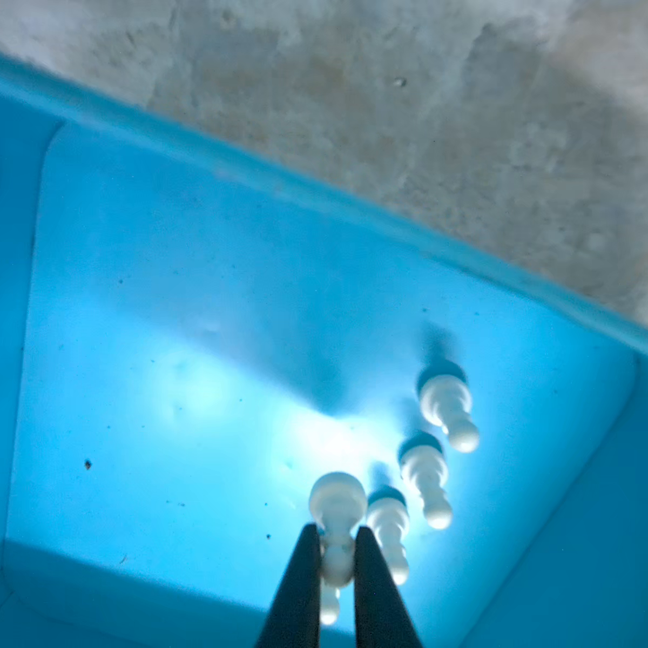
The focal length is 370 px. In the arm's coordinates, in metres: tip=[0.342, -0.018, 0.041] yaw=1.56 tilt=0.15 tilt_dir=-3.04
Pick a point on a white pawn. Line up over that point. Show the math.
White pawn: at (444, 392)
Spot straight below the gripper: (332, 461)
Error right in the image: about 0.034 m
Error up in the image: about 0.027 m
Image right, in the arm's axes = (cos(yaw), sin(yaw)) = (cos(1.56), sin(1.56)) = (0.011, 1.000)
Image up, in the arm's axes = (-sin(yaw), cos(yaw)) = (-1.000, 0.011)
Move = error right * image right + error up * image up = 0.034 * (0.011, 1.000) + 0.027 * (-1.000, 0.011) = (-0.027, 0.034) m
Goal = tip + move = (0.342, -0.018) + (-0.027, 0.034) = (0.315, 0.016) m
Distance to move = sqrt((-0.027)^2 + 0.034^2) = 0.043 m
Lined up already (within 0.02 m)? 0.043 >= 0.02, so no
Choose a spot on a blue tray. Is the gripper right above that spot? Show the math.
Blue tray: at (134, 331)
Spot straight below the gripper: (332, 461)
Error right in the image: about -0.059 m
Error up in the image: about 0.044 m
Image right, in the arm's axes = (cos(yaw), sin(yaw)) = (cos(1.56), sin(1.56)) = (0.011, 1.000)
Image up, in the arm's axes = (-sin(yaw), cos(yaw)) = (-1.000, 0.011)
Move = error right * image right + error up * image up = -0.059 * (0.011, 1.000) + 0.044 * (-1.000, 0.011) = (-0.045, -0.059) m
Goal = tip + move = (0.342, -0.018) + (-0.045, -0.059) = (0.297, -0.077) m
Distance to move = sqrt((-0.045)^2 + (-0.059)^2) = 0.074 m
Lined up (within 0.02 m)? 0.074 >= 0.02, so no
